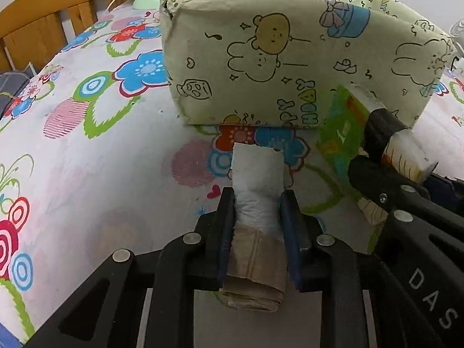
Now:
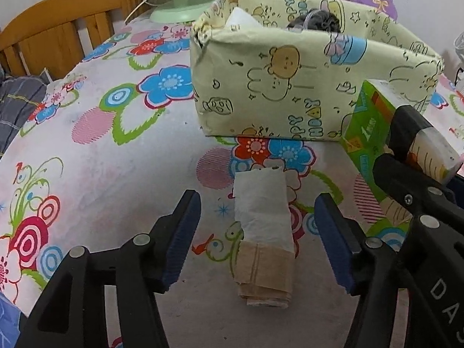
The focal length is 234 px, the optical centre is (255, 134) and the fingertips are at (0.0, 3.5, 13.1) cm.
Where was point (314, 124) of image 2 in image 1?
[308, 109]
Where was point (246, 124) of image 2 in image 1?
[228, 111]
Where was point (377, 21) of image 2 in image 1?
out of view
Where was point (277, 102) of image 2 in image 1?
[264, 83]
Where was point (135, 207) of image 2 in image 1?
[103, 210]
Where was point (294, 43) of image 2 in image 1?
[283, 10]
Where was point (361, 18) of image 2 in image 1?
out of view
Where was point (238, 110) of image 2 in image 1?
[217, 93]
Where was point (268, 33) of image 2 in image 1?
out of view
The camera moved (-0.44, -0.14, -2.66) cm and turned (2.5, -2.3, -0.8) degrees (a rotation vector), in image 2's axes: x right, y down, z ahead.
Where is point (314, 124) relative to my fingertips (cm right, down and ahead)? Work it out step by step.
Same point in image 1: (308, 109)
Lens distortion: small
Without the rotation = (308, 109) rotated by (-2.5, 2.3, 0.8) degrees = (318, 120)
Shift in x = 318 - 314 = 4 px, too small to triangulate
Estimated depth ≈ 18.1 cm
Right of the camera = (x - centre x) × depth / focal length = (314 - 255) × 18.1 / 234 = 4.6 cm
Down from the camera = (y - centre y) × depth / focal length = (124 - 134) × 18.1 / 234 = -0.8 cm
From the fingertips = (right, down, depth) - fingertips = (4.6, -0.8, 18.1) - (0.0, 3.5, 13.1) = (4.6, -4.3, 5.0) cm
Would closing now pinch that exact spot? no
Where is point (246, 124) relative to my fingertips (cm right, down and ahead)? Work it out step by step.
Same point in image 1: (228, 111)
Lens distortion: small
Without the rotation = (228, 111) rotated by (-2.5, 2.3, 0.8) degrees = (238, 121)
Shift in x = 238 - 246 = -8 px, too small to triangulate
Estimated depth ≈ 18.3 cm
Right of the camera = (x - centre x) × depth / focal length = (246 - 255) × 18.3 / 234 = -0.7 cm
Down from the camera = (y - centre y) × depth / focal length = (124 - 134) × 18.3 / 234 = -0.8 cm
From the fingertips = (right, down, depth) - fingertips = (-0.7, -0.8, 18.3) - (0.0, 3.5, 13.1) = (-0.7, -4.3, 5.2) cm
Would closing now pinch that exact spot? no
